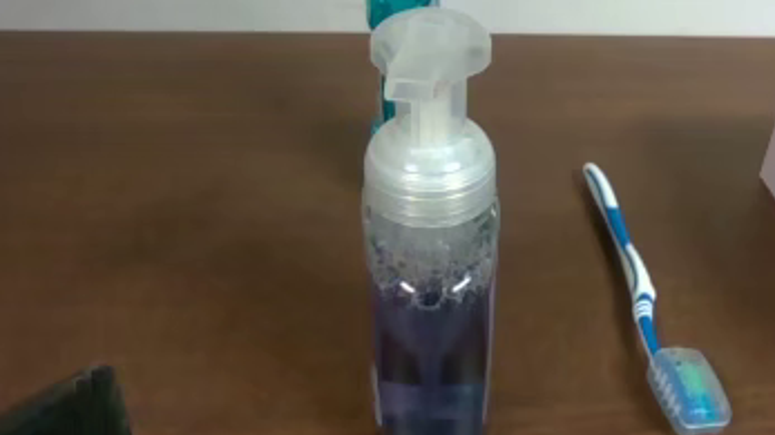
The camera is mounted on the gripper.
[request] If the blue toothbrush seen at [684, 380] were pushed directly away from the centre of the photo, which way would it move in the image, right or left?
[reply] right
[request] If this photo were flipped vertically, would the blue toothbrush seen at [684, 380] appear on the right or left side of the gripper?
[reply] right
